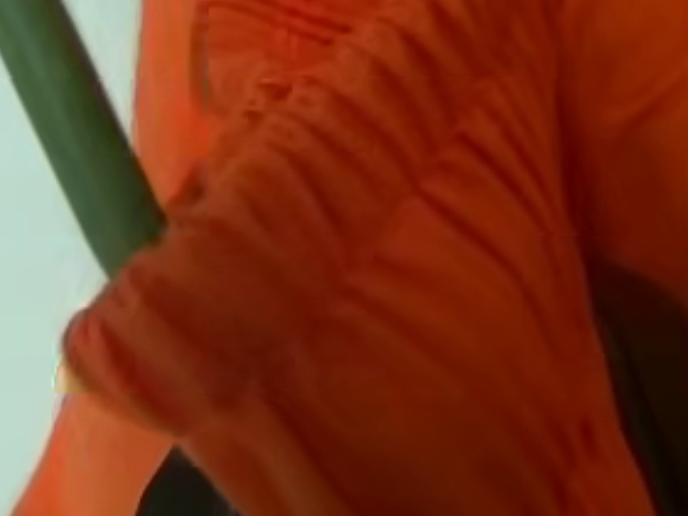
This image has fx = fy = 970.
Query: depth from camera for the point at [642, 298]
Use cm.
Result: 7.0
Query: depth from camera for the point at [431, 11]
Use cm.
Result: 6.2
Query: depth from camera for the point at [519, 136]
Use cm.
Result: 6.5
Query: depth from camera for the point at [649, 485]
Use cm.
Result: 6.3
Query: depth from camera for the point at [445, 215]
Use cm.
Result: 6.1
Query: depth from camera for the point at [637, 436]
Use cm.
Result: 6.5
